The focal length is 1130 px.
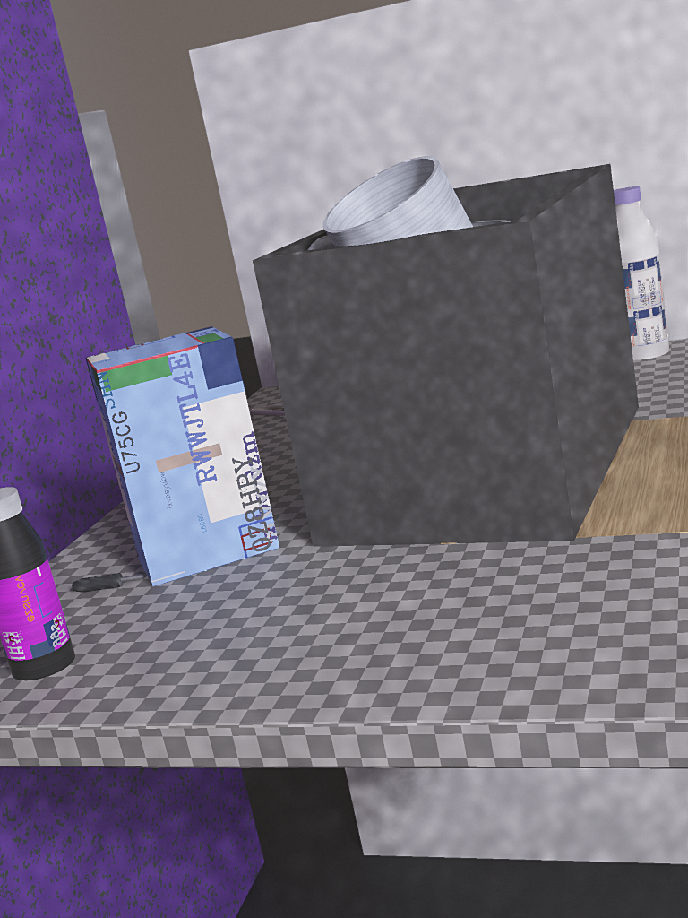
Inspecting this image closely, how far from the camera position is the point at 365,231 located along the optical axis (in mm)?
757

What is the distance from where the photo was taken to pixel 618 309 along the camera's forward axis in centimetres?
97.3

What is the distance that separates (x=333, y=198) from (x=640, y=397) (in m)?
0.465

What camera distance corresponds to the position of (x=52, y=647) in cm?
73.3

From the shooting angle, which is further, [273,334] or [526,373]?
[273,334]

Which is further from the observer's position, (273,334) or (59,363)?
(59,363)

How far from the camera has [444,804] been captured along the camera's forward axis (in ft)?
5.184

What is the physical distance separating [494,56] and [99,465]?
64.2 centimetres

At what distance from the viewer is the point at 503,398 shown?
30.08 inches

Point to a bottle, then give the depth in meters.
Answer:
(641,276), 1.166 meters

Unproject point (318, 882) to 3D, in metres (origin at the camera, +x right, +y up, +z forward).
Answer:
(-0.036, -0.601, 1.611)

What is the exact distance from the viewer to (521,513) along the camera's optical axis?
2.586ft

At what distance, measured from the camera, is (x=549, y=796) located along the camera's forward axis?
1.528 m

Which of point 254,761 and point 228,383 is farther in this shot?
point 228,383

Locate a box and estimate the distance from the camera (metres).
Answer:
(184, 453), 0.831 metres

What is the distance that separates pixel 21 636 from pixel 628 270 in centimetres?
73.4

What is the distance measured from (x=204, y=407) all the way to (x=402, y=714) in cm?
31.2

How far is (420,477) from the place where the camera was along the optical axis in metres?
0.808

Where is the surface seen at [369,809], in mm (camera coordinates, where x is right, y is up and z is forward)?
(36, -501, 1619)
